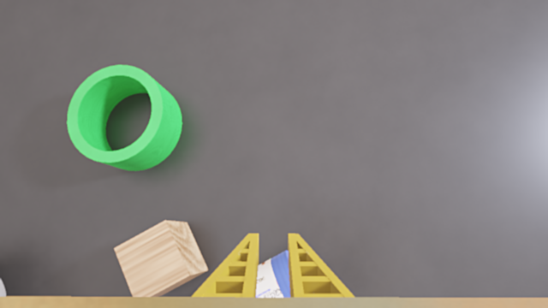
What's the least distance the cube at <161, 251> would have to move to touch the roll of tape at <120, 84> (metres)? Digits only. 0.069
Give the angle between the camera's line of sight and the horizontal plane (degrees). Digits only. 76
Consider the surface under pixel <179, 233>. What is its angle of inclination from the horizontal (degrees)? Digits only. 90
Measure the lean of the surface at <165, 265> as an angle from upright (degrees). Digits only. 90
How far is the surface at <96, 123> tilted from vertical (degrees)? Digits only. 0
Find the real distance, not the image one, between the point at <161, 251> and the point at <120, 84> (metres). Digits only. 0.178
